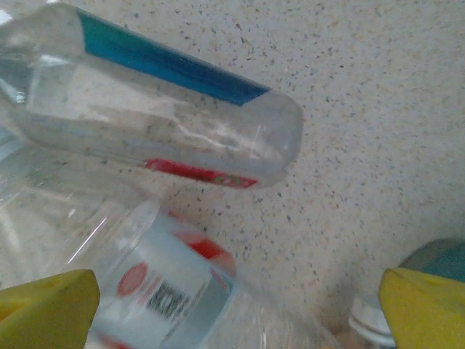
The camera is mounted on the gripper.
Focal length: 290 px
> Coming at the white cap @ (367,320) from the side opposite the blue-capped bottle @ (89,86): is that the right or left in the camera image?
right
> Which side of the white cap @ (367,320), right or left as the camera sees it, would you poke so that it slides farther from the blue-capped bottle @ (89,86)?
left
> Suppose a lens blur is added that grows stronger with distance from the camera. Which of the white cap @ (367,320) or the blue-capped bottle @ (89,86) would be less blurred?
the blue-capped bottle
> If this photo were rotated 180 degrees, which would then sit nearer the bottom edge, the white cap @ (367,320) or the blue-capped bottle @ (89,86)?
the blue-capped bottle
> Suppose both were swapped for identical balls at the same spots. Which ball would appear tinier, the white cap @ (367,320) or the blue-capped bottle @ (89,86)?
the white cap
